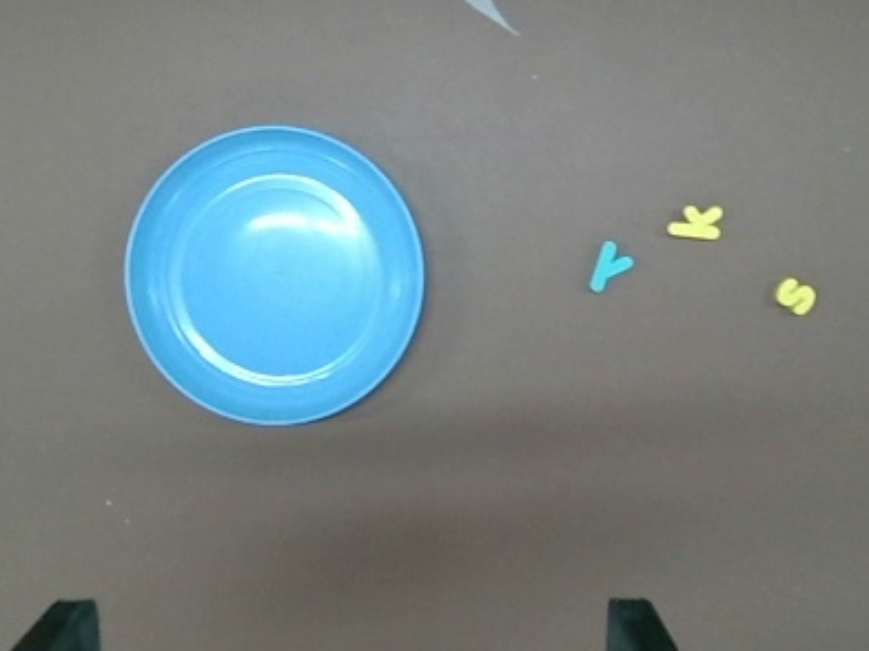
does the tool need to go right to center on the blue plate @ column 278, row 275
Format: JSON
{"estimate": false}

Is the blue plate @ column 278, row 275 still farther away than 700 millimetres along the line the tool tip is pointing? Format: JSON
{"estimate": false}

